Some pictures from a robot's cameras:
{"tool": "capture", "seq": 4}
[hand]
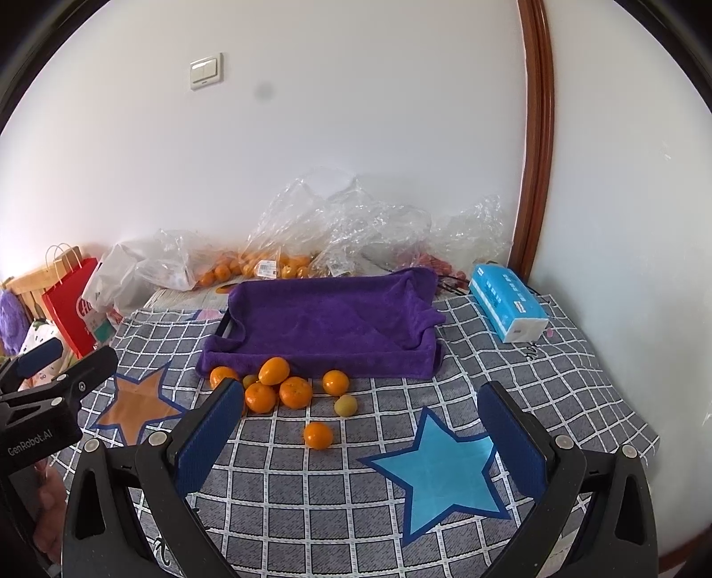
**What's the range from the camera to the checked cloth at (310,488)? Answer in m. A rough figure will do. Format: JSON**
{"value_m": 0.23}

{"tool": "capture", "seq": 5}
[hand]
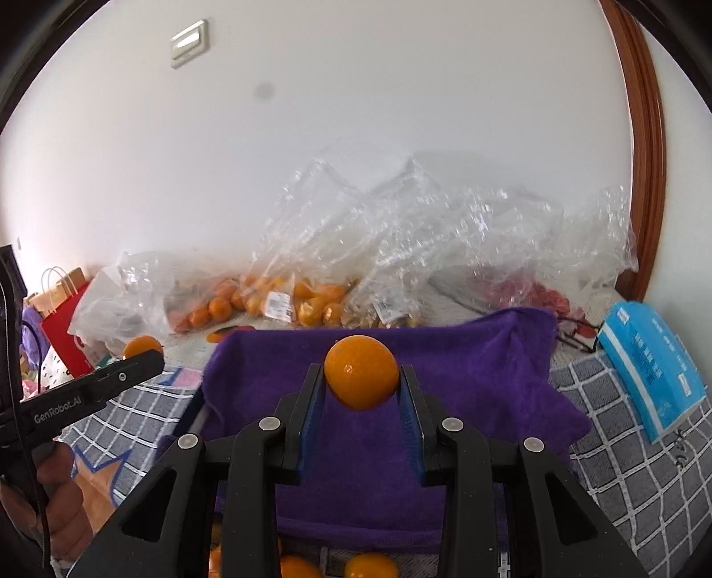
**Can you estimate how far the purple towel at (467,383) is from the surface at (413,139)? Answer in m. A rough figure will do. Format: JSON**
{"value_m": 0.32}

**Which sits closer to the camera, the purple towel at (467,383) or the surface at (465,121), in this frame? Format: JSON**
{"value": "purple towel at (467,383)"}

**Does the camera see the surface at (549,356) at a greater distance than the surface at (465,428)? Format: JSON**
{"value": true}

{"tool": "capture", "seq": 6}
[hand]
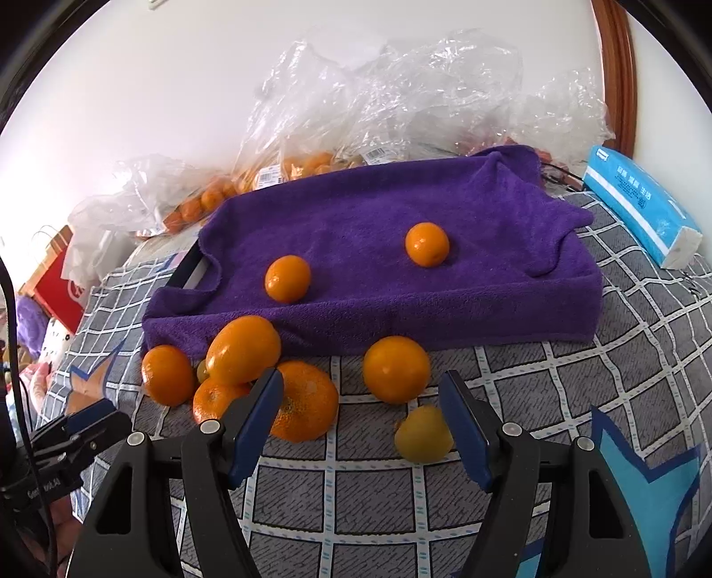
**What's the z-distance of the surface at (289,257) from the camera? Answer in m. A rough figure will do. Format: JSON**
{"value_m": 0.19}

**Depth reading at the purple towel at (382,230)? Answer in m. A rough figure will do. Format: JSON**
{"value_m": 0.24}

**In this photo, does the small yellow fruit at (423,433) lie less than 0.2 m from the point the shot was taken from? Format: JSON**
{"value": true}

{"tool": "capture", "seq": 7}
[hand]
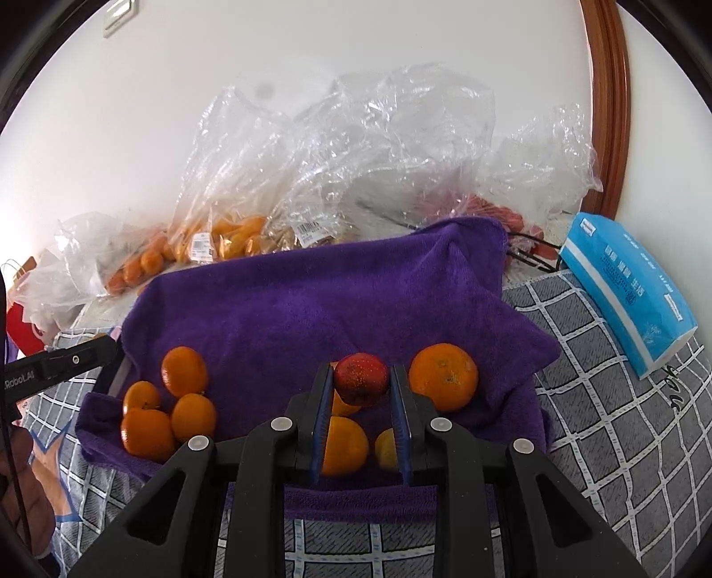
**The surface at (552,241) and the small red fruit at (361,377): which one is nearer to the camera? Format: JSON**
{"value": "small red fruit at (361,377)"}

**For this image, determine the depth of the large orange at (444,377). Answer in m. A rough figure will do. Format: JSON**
{"value_m": 0.14}

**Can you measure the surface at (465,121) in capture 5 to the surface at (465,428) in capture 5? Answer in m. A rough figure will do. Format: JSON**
{"value_m": 0.39}

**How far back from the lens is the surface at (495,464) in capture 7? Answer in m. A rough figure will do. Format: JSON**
{"value_m": 0.06}

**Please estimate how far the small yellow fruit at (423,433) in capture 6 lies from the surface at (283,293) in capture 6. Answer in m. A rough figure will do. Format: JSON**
{"value_m": 0.12}

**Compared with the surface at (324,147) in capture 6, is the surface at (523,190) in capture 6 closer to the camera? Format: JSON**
{"value": true}

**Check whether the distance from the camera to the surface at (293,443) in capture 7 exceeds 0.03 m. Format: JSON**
{"value": true}

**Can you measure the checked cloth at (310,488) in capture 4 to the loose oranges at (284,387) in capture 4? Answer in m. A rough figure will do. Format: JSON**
{"value_m": 0.13}

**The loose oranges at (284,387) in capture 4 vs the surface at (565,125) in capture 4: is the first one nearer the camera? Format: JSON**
{"value": true}

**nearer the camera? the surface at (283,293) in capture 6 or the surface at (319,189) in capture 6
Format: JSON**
{"value": "surface at (283,293) in capture 6"}

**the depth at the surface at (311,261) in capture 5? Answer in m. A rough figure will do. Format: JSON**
{"value_m": 0.37}

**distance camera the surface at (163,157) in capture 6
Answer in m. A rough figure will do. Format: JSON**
{"value_m": 0.29}

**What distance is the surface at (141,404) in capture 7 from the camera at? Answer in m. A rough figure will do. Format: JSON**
{"value_m": 0.14}

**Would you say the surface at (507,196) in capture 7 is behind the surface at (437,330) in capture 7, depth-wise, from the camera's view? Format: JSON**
{"value": true}

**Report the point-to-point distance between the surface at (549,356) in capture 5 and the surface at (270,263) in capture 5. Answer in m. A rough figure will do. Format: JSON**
{"value_m": 0.38}

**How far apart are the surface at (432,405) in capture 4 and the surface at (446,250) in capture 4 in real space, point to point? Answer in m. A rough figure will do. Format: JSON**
{"value_m": 0.38}

